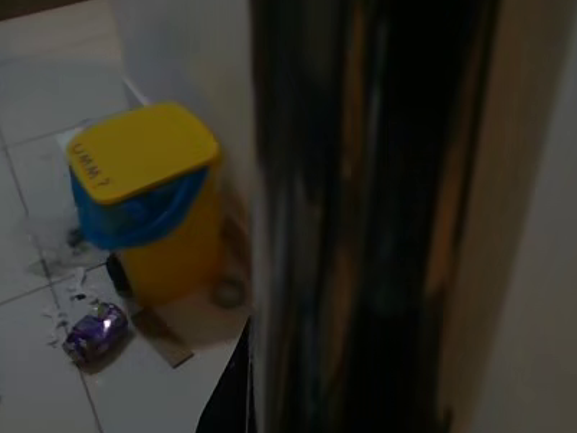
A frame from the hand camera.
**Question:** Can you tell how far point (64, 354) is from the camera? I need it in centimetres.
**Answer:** The camera sees point (64, 354) at a depth of 98.2 cm.

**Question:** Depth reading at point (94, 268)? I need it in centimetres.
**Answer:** Measured from the camera, point (94, 268) is 113.1 cm away.

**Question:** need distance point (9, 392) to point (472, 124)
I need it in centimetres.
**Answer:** The distance of point (9, 392) from point (472, 124) is about 103.9 cm.

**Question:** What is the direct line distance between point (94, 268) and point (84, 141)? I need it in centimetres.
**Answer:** Going straight from point (94, 268) to point (84, 141) covers 26.2 cm.

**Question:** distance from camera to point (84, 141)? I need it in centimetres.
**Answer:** The image puts point (84, 141) at a depth of 102.0 cm.

